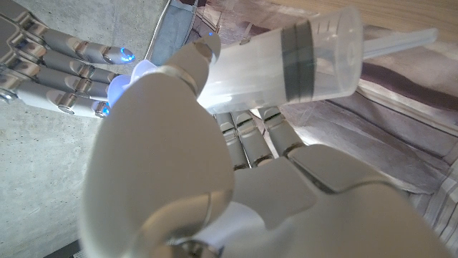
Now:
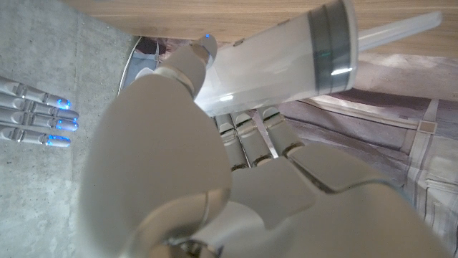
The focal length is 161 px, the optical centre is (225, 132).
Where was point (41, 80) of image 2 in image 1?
[83, 13]
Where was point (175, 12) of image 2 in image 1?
out of view
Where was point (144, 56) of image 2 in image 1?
[182, 5]
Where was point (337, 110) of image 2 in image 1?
[384, 102]
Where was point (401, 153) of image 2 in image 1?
[442, 162]
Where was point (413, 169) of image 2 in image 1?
[450, 180]
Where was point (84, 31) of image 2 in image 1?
out of view
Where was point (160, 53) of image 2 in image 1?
[199, 5]
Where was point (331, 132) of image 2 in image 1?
[370, 124]
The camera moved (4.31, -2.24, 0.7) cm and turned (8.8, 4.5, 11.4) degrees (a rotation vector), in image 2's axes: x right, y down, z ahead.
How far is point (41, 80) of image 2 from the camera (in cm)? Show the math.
Same point in image 1: (83, 13)
Lens distortion: small, but non-square pixels can throw off triangulation
Estimated depth ≈ 61.1 cm
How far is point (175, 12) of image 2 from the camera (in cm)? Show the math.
Same point in image 1: out of view, so can't triangulate
Estimated depth ≈ 43.8 cm
